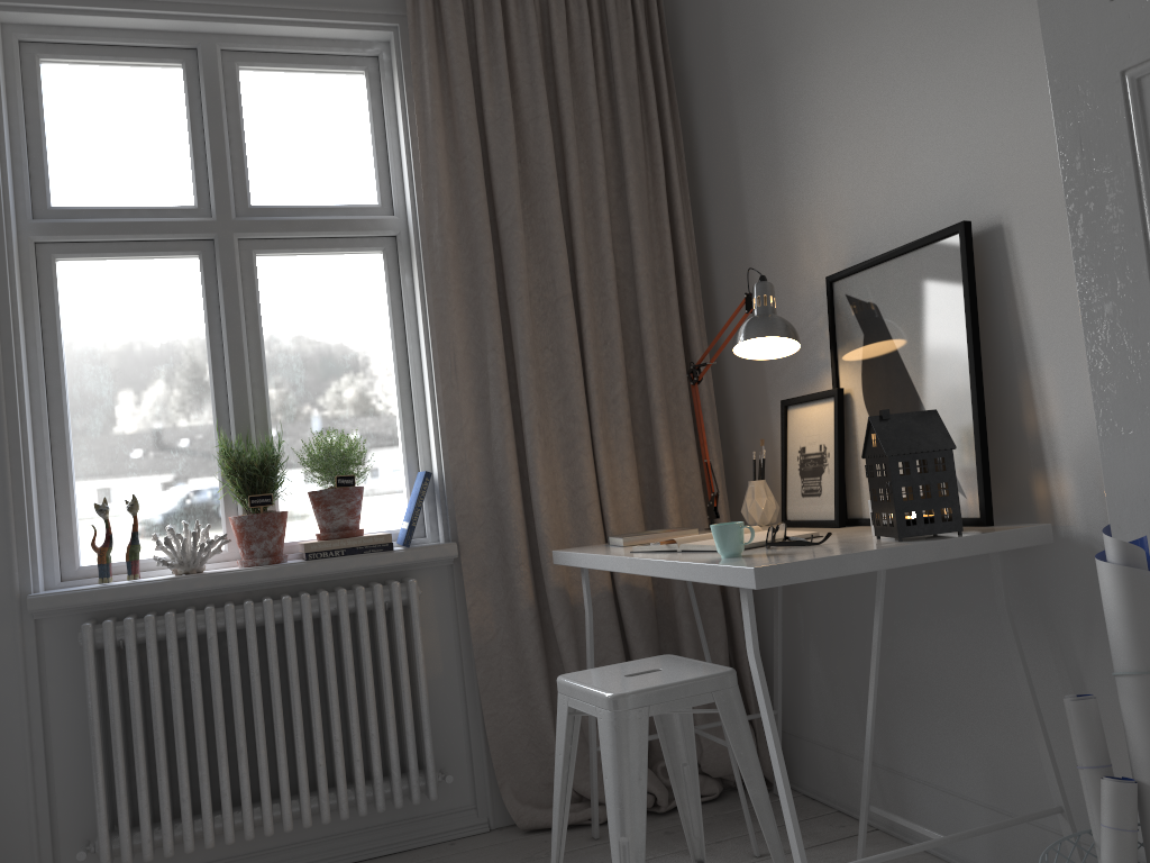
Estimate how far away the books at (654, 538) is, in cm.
261.9
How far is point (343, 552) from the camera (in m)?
2.777
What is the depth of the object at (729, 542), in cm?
190.3
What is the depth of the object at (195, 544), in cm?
263.9
